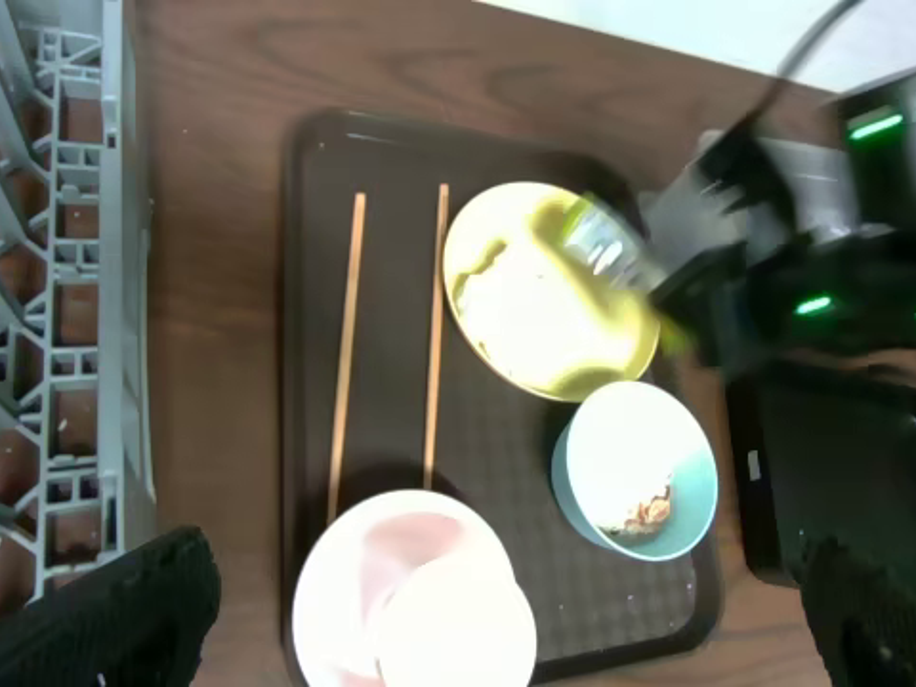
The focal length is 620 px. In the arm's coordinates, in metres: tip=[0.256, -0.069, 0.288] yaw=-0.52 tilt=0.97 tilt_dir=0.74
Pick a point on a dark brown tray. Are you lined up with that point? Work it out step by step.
Dark brown tray: at (623, 609)
Spot straight below the gripper: (294, 612)
Error right in the image ≈ 0.220 m
Error up in the image ≈ 0.008 m
Image right, in the arm's axes = (cos(yaw), sin(yaw)) = (cos(-0.52), sin(-0.52)) = (0.868, -0.497)
Image up, in the arm's axes = (-sin(yaw), cos(yaw)) = (0.497, 0.868)
Move = error right × image right + error up × image up = 0.220 × (0.868, -0.497) + 0.008 × (0.497, 0.868) = (0.195, -0.102) m
Target = tip + move = (0.256, -0.069) + (0.195, -0.102) = (0.451, -0.171) m
Distance to move = √(0.195² + (-0.102)²) = 0.220 m
Lined up (within 0.02 m)? 0.220 ≥ 0.02, so no
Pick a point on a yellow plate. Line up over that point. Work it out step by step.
Yellow plate: at (563, 331)
Spot straight below the gripper: (294, 612)
Error right in the image ≈ 0.176 m
Error up in the image ≈ 0.207 m
Image right, in the arm's axes = (cos(yaw), sin(yaw)) = (cos(-0.52), sin(-0.52)) = (0.868, -0.497)
Image up, in the arm's axes = (-sin(yaw), cos(yaw)) = (0.497, 0.868)
Move = error right × image right + error up × image up = 0.176 × (0.868, -0.497) + 0.207 × (0.497, 0.868) = (0.256, 0.092) m
Target = tip + move = (0.256, -0.069) + (0.256, 0.092) = (0.512, 0.023) m
Distance to move = √(0.256² + 0.092²) = 0.272 m
Lined up already (within 0.02 m)? 0.272 ≥ 0.02, so no
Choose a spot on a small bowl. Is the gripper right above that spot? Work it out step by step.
Small bowl: at (630, 441)
Spot straight below the gripper: (294, 612)
Error right in the image ≈ 0.230 m
Error up in the image ≈ 0.125 m
Image right, in the arm's axes = (cos(yaw), sin(yaw)) = (cos(-0.52), sin(-0.52)) = (0.868, -0.497)
Image up, in the arm's axes = (-sin(yaw), cos(yaw)) = (0.497, 0.868)
Move = error right × image right + error up × image up = 0.230 × (0.868, -0.497) + 0.125 × (0.497, 0.868) = (0.262, -0.006) m
Target = tip + move = (0.256, -0.069) + (0.262, -0.006) = (0.518, -0.075) m
Distance to move = √(0.262² + (-0.006)²) = 0.262 m
Lined up (within 0.02 m)? 0.262 ≥ 0.02, so no
